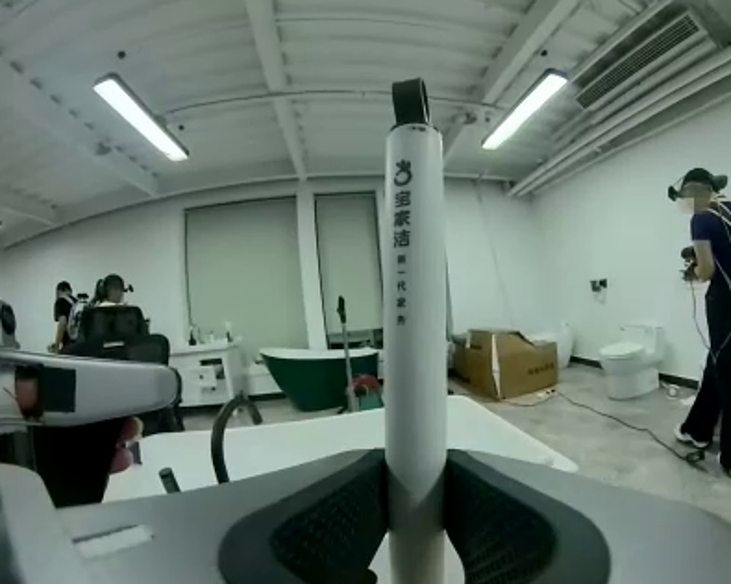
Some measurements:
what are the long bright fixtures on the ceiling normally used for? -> they're used to light up the room.
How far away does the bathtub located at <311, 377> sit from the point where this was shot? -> Approximately 2.59 metres.
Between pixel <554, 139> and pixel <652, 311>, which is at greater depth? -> Pixel <554, 139>, I'd say.
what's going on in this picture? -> a gripper holds a pale pole with chinese writing on it over a white table, in a white-walled room with bathroom fixtures, a box and a few people in the background.
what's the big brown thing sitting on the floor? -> a cardboard box
